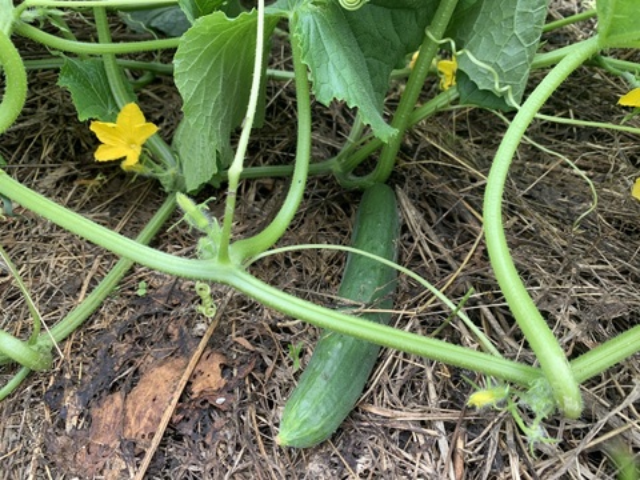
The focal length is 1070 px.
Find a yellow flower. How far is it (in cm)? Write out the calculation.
Location: (123, 136)
Edge pixels: (100, 160), (143, 115)
Apparent span = √((143 - 100)² + (160 - 115)²) = 62 px
True span ≈ 4.3 cm
Depth = focal length × true span / apparent span = 1070 × 4.3 / 62 = 74.2 cm
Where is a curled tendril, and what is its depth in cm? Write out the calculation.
Location: (480, 64)
Edge pixels: (427, 30), (519, 106)
Apparent span = √((519 - 427)² + (106 - 30)²) = 119 px
True span ≈ 8.0 cm
Depth = focal length × true span / apparent span = 1070 × 8.0 / 119 = 71.9 cm
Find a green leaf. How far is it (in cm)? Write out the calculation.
Location: (214, 90)
Edge pixels: (192, 190), (230, 19)
Apparent span = √((230 - 192)² + (190 - 19)²) = 175 px
True span ≈ 11.2 cm
Depth = focal length × true span / apparent span = 1070 × 11.2 / 175 = 68.5 cm
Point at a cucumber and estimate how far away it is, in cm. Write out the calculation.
Location: (340, 350)
Edge pixels: (306, 446), (391, 190)
Apparent span = √((391 - 306)² + (446 - 190)²) = 270 px
True span ≈ 17.5 cm
Depth = focal length × true span / apparent span = 1070 × 17.5 / 270 = 69.4 cm
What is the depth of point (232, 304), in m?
0.749
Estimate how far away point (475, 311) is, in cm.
73.9
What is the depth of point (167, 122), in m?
0.860
